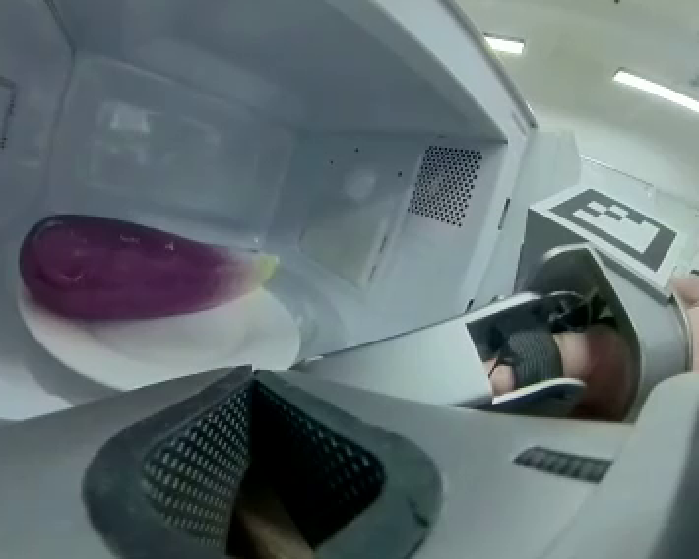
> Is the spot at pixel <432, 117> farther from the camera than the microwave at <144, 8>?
Yes.
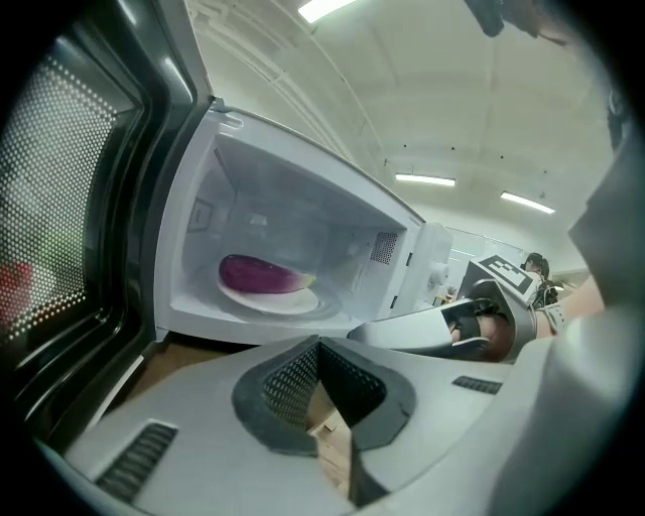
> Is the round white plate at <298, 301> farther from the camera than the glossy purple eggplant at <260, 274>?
Yes.
